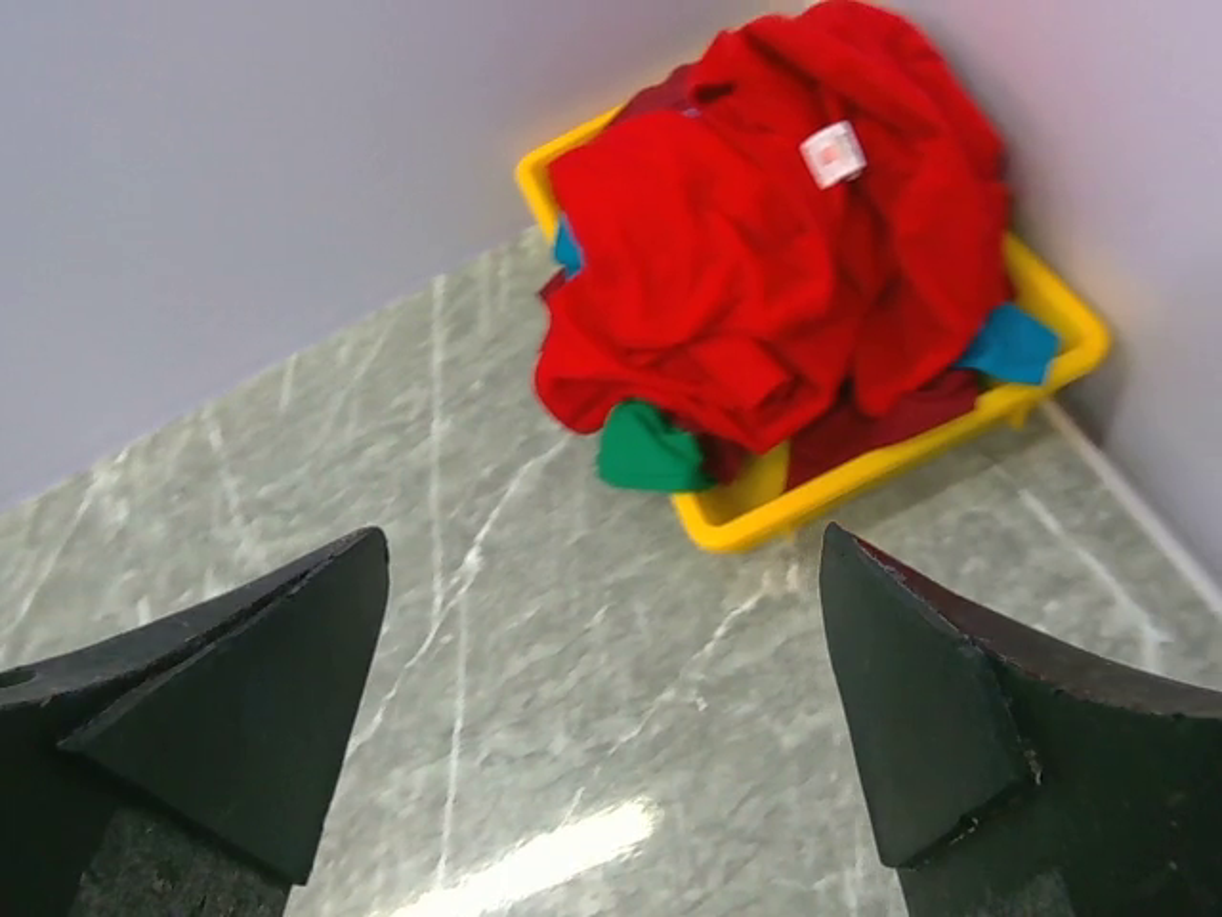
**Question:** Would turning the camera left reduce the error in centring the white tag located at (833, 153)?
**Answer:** No.

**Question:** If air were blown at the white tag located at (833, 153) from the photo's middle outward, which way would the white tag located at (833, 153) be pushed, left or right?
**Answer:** Right.

